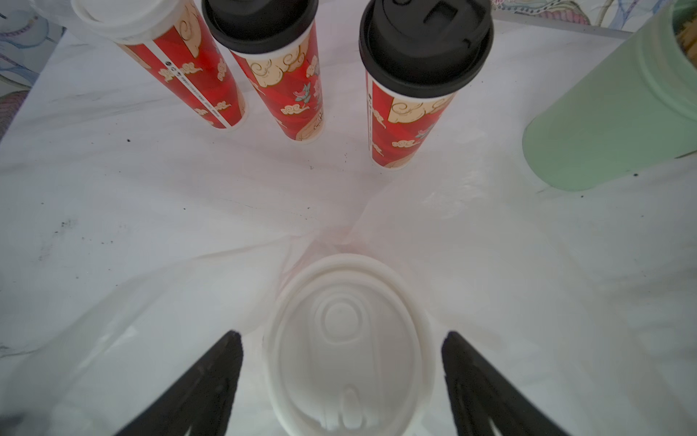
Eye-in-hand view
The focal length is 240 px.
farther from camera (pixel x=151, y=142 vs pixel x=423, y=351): Pixel x=151, y=142
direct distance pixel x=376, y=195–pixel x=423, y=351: 21cm
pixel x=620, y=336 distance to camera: 26cm
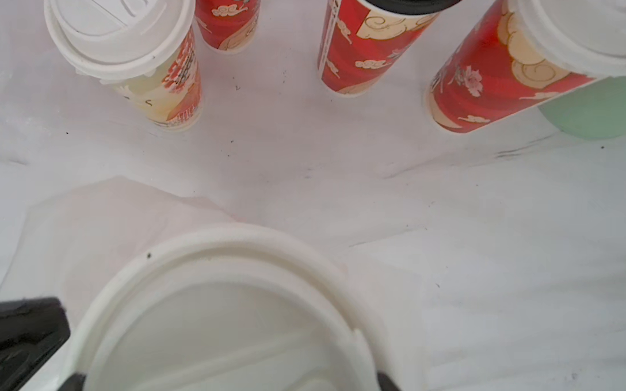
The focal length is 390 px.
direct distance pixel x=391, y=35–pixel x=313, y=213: 16cm
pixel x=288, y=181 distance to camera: 37cm
